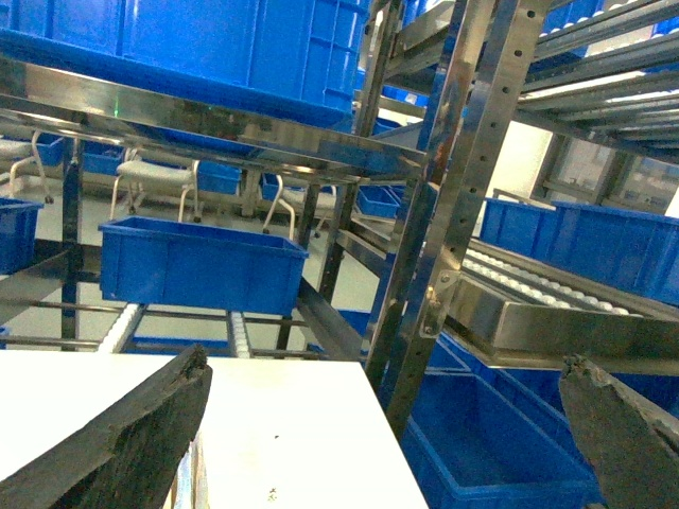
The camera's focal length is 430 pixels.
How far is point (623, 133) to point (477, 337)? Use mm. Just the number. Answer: 1209
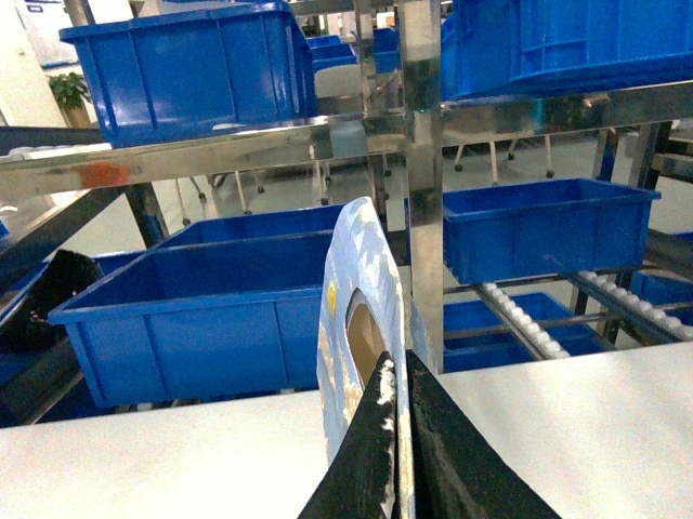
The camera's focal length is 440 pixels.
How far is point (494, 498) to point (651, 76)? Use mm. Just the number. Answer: 526
